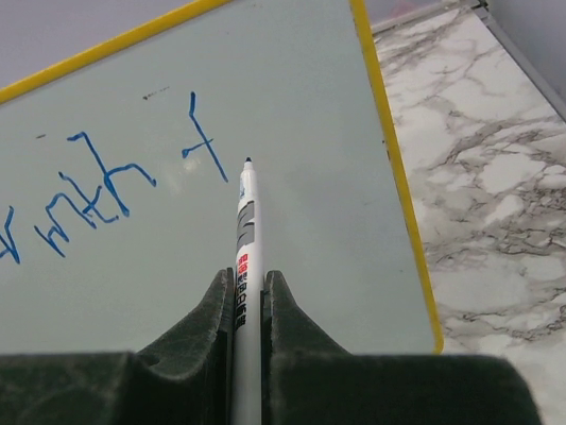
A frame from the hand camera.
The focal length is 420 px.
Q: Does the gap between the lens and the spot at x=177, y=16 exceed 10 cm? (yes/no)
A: Yes
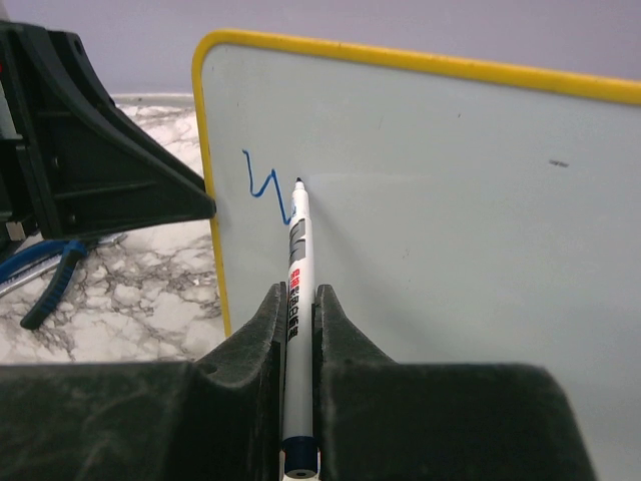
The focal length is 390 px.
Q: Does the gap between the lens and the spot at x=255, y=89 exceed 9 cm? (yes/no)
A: Yes
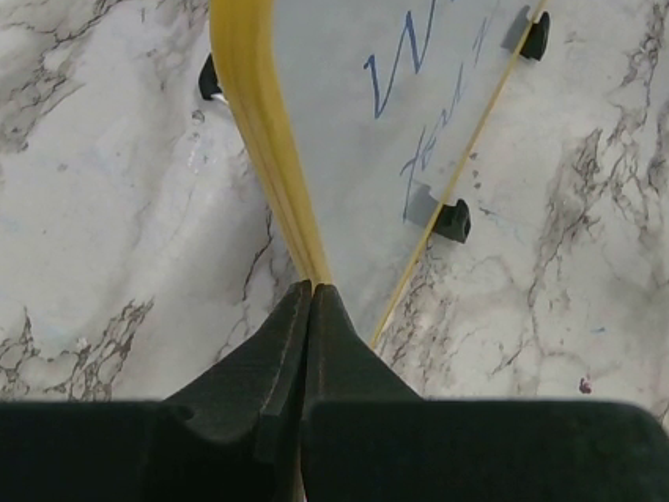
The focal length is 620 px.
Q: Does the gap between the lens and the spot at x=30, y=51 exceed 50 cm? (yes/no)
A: No
